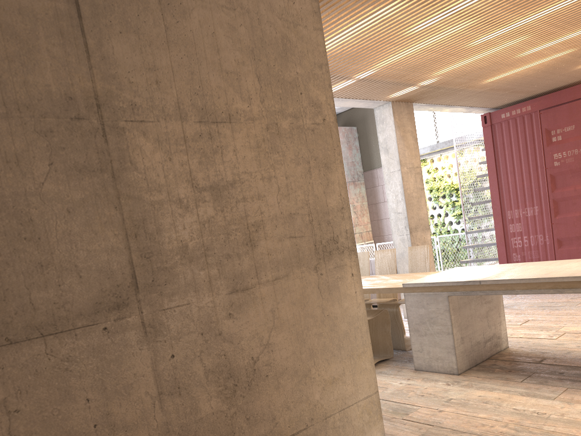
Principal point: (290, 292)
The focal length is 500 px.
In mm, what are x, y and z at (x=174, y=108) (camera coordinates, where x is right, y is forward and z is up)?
(-616, 2640, 980)

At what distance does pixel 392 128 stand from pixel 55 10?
5791 mm

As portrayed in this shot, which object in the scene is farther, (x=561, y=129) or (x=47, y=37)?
(x=561, y=129)

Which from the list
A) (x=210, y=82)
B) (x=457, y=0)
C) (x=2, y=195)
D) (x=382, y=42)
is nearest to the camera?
(x=2, y=195)

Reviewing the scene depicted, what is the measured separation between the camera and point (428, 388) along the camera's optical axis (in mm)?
4573

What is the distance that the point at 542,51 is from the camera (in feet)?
19.8

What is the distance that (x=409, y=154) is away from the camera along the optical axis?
7.50 m

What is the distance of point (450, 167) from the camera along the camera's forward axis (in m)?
13.5

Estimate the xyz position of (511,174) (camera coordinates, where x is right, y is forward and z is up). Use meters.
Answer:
(4.04, 9.10, 2.18)

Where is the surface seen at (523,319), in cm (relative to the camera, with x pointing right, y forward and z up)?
(304, 647, -35)

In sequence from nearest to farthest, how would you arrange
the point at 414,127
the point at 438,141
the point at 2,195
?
the point at 2,195 → the point at 414,127 → the point at 438,141

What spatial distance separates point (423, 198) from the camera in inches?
303

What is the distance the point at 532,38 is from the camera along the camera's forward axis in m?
5.44

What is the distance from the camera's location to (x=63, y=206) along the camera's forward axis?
2.27 m

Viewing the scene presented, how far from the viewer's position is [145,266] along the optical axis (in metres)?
2.52

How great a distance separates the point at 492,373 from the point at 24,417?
155 inches

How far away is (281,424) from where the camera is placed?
3055mm

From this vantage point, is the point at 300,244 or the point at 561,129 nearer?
the point at 300,244

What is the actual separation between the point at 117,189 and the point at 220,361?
3.49 ft

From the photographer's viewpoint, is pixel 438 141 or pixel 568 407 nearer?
pixel 568 407

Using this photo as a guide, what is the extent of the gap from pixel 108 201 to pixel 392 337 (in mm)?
4356

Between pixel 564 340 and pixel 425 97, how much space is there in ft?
13.5

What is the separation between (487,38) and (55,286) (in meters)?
5.07
